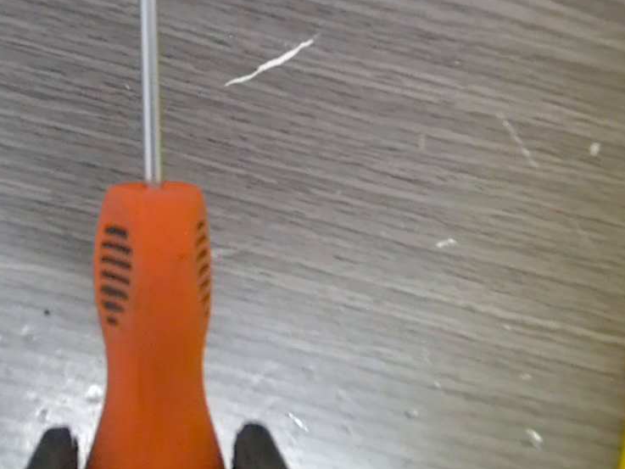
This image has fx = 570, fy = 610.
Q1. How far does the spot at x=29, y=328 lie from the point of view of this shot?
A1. It's roughly 5.2 inches from the lens.

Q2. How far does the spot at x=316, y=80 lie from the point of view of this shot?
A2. It's roughly 5.5 inches from the lens.

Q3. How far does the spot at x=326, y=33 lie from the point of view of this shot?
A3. It's roughly 5.4 inches from the lens.

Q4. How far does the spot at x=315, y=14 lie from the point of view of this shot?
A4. It's roughly 5.4 inches from the lens.

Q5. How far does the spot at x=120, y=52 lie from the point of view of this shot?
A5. It's roughly 4.9 inches from the lens.

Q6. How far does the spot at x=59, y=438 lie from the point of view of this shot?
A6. It's roughly 3.2 inches from the lens.

